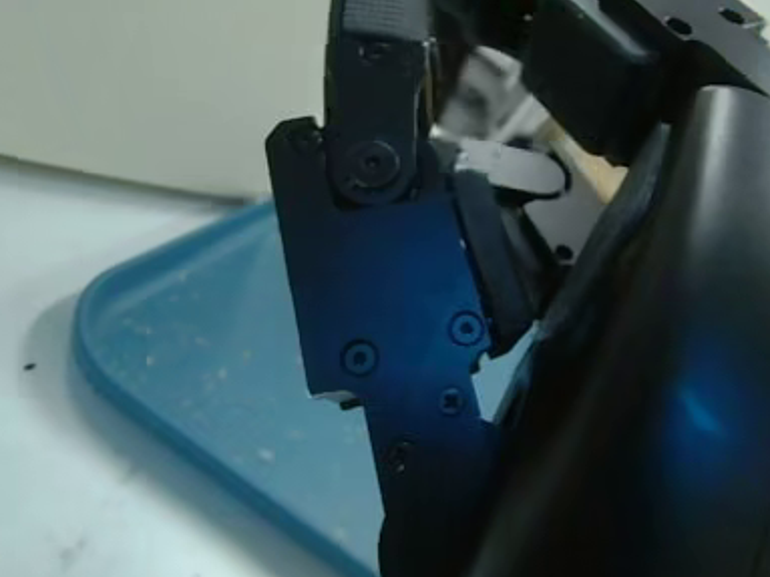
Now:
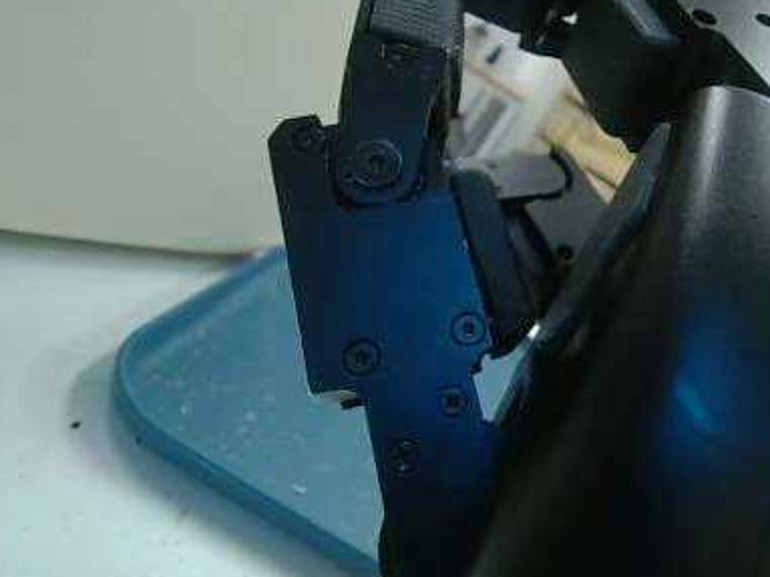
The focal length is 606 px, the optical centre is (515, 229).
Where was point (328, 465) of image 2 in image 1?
[299, 431]
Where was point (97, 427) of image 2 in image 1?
[54, 370]
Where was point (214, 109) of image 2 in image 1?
[211, 41]
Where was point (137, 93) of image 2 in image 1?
[127, 16]
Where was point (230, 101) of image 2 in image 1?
[230, 34]
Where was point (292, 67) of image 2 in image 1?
[300, 2]
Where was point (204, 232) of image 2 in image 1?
[198, 171]
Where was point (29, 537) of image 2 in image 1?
out of view
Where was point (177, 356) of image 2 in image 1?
[152, 302]
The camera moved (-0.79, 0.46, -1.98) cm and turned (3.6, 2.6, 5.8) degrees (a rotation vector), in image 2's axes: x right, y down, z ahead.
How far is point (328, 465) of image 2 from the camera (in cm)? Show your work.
Same point in image 1: (299, 431)
Lens distortion: small
With the camera's turn undone = (299, 431) rotated by (-3.6, -2.6, -5.8) degrees = (286, 501)
Disparity in x = 286 - 328 = -42 px
Pixels from centre = 286 - 515 = -229 px
Depth = (focal length * move right - pixels from centre * move ahead) / disparity = (606 * (-0.79) - (-229) * (-1.98)) / (-42) = (-478.74 - 453.42) / (-42) = -932.16 / (-42) = 22.2 cm
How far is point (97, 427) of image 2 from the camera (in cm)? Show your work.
Same point in image 1: (54, 370)
Lens distortion: small
With the camera's turn undone = (54, 370) rotated by (-3.6, -2.6, -5.8) degrees = (19, 467)
Disparity in x = 19 - 97 = -78 px
Pixels from centre = 19 - 515 = -496 px
Depth = (focal length * move right - pixels from centre * move ahead) / disparity = (606 * (-0.79) - (-496) * (-1.98)) / (-78) = (-478.74 - 982.08) / (-78) = -1460.82 / (-78) = 18.7 cm
